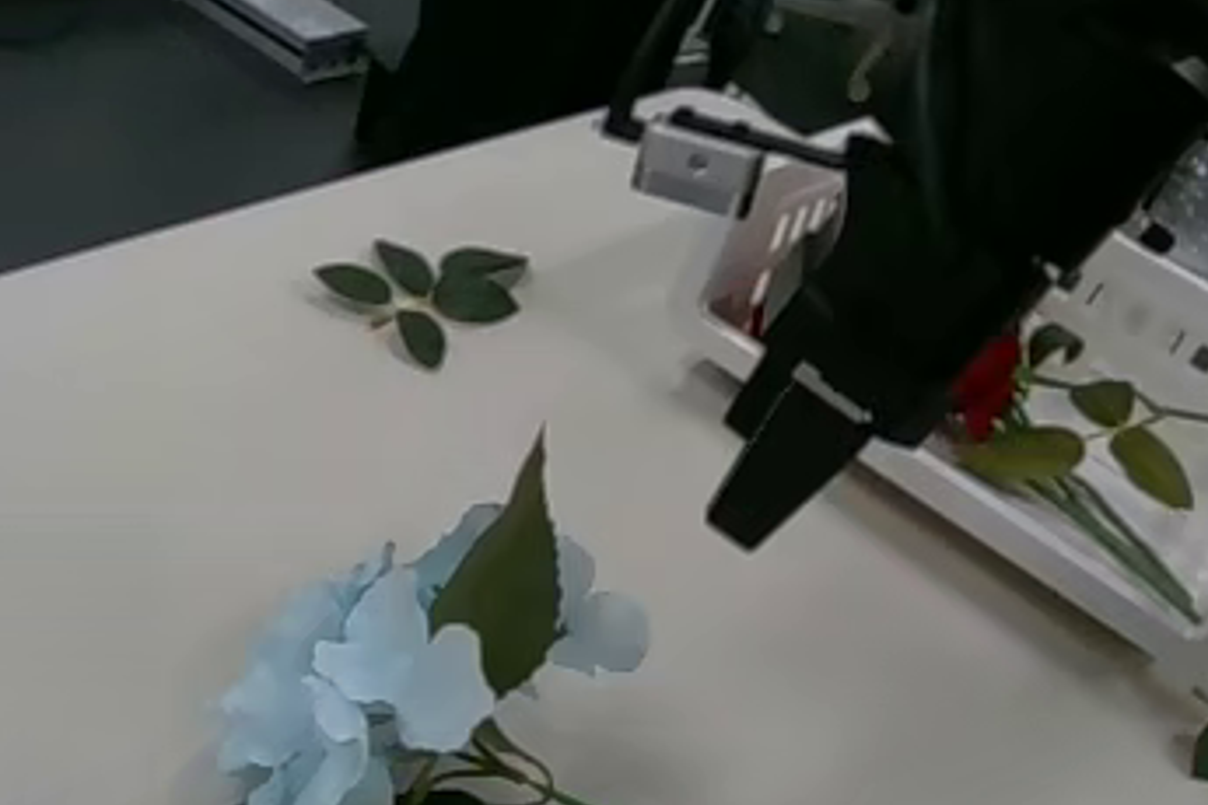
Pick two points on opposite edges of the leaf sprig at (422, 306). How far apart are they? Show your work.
Physical size ≈ 10.5 cm
Endpoints: (339, 303), (514, 310)
Size in the image = √((514 − 339)² + (310 − 303)²) = 175 px
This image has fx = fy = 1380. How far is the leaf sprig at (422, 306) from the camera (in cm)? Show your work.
Depth = focal length × physical size / size in the image = 1380 × 10.5 / 175 = 82.8 cm
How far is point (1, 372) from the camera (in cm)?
63.6
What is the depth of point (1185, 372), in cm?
88.3
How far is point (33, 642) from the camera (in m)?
0.522
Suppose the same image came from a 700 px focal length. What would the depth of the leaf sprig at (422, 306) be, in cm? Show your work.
Depth = focal length × physical size / size in the image = 700 × 10.5 / 175 = 42.0 cm
